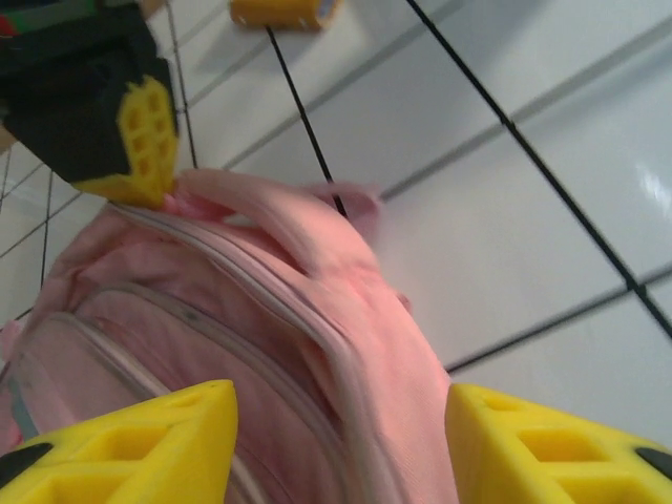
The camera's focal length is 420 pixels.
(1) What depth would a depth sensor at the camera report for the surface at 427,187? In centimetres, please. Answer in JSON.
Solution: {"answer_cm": 22.3}
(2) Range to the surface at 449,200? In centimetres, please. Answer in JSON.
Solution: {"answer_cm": 21.4}
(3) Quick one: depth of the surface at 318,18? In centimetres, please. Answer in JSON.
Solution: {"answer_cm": 30.6}
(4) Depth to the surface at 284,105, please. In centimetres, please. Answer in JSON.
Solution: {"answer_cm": 30.7}
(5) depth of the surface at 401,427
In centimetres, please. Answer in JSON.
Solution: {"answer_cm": 13.7}
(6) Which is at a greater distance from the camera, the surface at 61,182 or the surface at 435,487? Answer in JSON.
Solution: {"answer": "surface at 61,182"}
